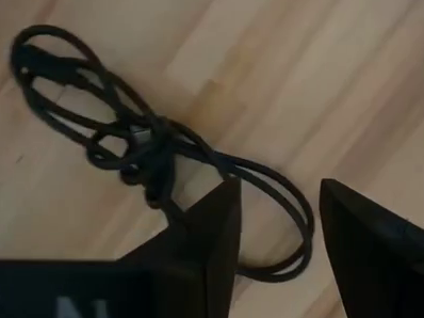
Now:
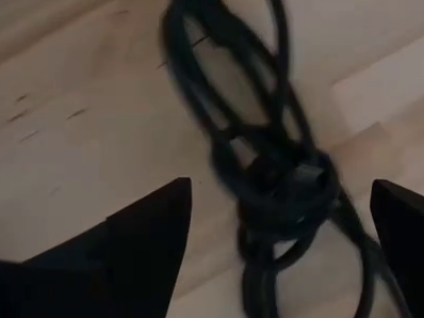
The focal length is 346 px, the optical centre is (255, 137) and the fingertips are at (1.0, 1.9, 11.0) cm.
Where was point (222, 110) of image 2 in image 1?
[86, 126]
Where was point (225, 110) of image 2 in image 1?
[89, 125]
